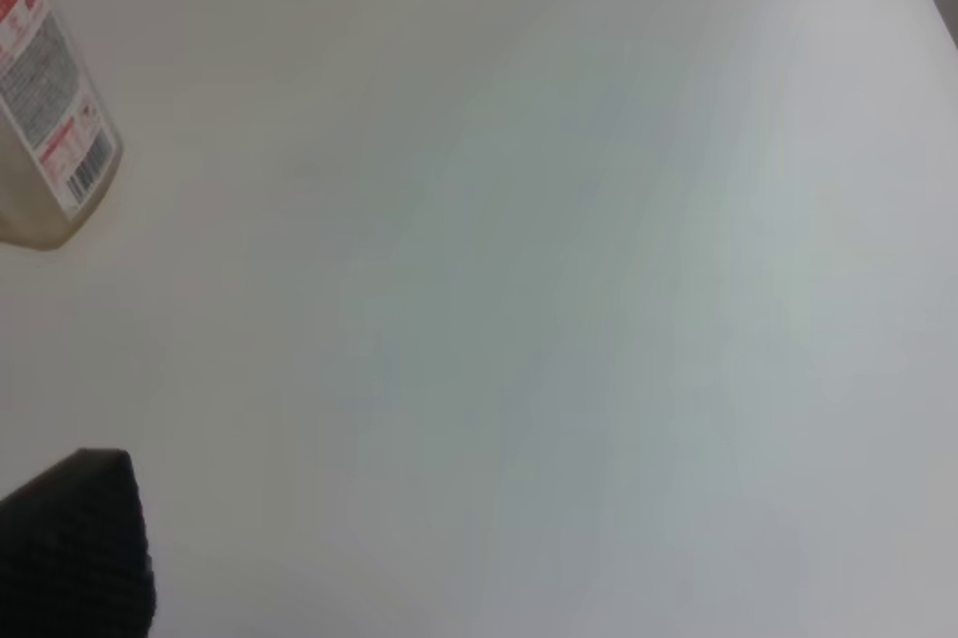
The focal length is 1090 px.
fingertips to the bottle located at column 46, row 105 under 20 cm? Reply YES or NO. NO
